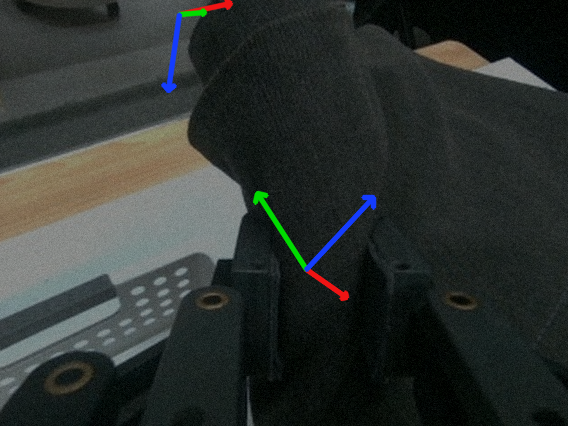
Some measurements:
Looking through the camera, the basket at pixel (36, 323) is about 22 cm away.
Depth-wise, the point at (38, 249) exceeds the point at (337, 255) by 24 cm.
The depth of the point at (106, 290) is 23 cm.
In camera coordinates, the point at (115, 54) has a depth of 151 cm.
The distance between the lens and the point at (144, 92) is 141 cm.
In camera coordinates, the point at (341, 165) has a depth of 9 cm.
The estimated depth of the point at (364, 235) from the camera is 9 cm.
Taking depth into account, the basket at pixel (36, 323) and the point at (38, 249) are 14 cm apart.
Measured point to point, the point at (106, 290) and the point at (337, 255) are 19 cm apart.
